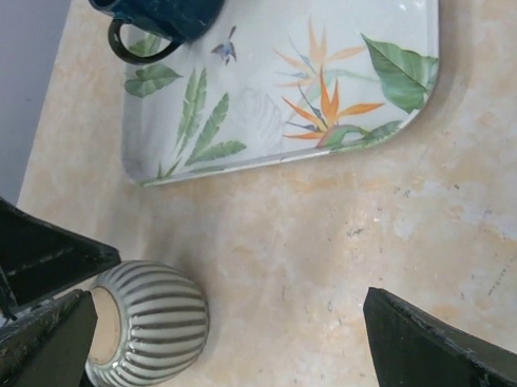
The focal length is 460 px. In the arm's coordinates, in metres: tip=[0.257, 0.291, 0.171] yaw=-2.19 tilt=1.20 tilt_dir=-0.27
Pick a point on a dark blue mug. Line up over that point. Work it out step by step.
Dark blue mug: pixel (167, 5)
Where the gripper would land: (413, 310)
Error right in the picture: about -0.150 m
Error up in the picture: about 0.238 m
Picture right, in the arm's axes = (cos(yaw), sin(yaw)) = (cos(-2.19), sin(-2.19)) = (-0.580, -0.814)
Picture up, in the arm's axes = (-sin(yaw), cos(yaw)) = (0.814, -0.580)
Move = error right * picture right + error up * picture up = -0.150 * (-0.580, -0.814) + 0.238 * (0.814, -0.580) = (0.281, -0.016) m
Goal = tip + move = (0.257, 0.291) + (0.281, -0.016) = (0.538, 0.275) m
Length of the move = sqrt(0.281^2 + (-0.016)^2) = 0.281 m
Lined up to begin with (within 0.02 m)? 0.281 >= 0.02, so no
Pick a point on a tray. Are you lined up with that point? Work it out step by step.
Tray: pixel (301, 83)
Where the gripper would land: (413, 310)
Error right in the picture: about -0.064 m
Error up in the picture: about 0.162 m
Picture right, in the arm's axes = (cos(yaw), sin(yaw)) = (cos(-2.19), sin(-2.19)) = (-0.580, -0.814)
Picture up, in the arm's axes = (-sin(yaw), cos(yaw)) = (0.814, -0.580)
Move = error right * picture right + error up * picture up = -0.064 * (-0.580, -0.814) + 0.162 * (0.814, -0.580) = (0.169, -0.042) m
Goal = tip + move = (0.257, 0.291) + (0.169, -0.042) = (0.426, 0.249) m
Length of the move = sqrt(0.169^2 + (-0.042)^2) = 0.174 m
Lined up (within 0.02 m)? 0.174 >= 0.02, so no
